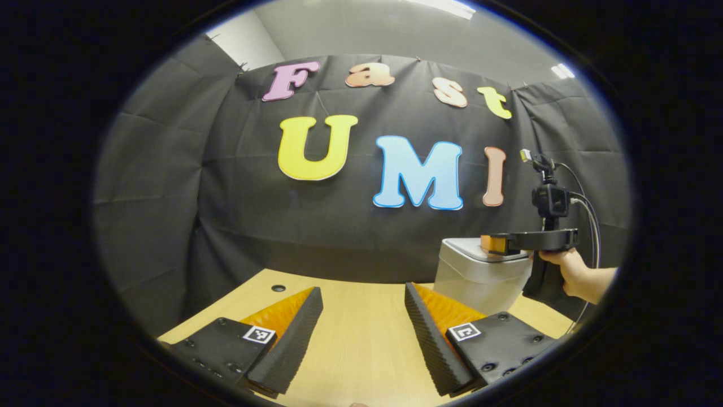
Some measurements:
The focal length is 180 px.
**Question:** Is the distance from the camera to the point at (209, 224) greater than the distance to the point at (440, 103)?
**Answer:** Yes.

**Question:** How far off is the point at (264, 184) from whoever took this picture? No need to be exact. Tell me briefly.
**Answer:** It's roughly 19 inches from the lens.

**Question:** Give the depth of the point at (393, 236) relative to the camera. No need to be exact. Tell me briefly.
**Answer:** Estimated at 19 inches.

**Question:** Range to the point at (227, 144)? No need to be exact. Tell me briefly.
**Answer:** Its depth is about 20 inches.

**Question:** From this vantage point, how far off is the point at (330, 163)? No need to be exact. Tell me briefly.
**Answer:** Maybe 19 inches.

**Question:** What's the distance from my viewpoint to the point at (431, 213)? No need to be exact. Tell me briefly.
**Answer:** 19 inches, roughly.

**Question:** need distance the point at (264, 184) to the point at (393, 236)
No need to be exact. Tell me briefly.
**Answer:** I'd say 17 inches.

